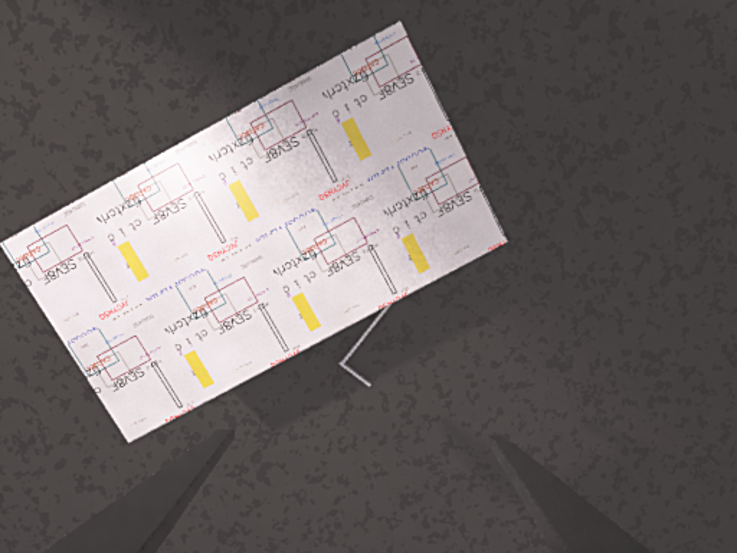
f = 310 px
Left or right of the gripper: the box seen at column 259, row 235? left
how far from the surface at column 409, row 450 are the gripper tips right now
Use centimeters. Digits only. 18.5
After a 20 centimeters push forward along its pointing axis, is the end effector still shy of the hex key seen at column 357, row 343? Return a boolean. False
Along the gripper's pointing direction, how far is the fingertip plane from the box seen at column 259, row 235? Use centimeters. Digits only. 5.5
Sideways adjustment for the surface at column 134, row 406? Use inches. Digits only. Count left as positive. +4.6
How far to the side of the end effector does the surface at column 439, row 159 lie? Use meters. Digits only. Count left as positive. -0.036
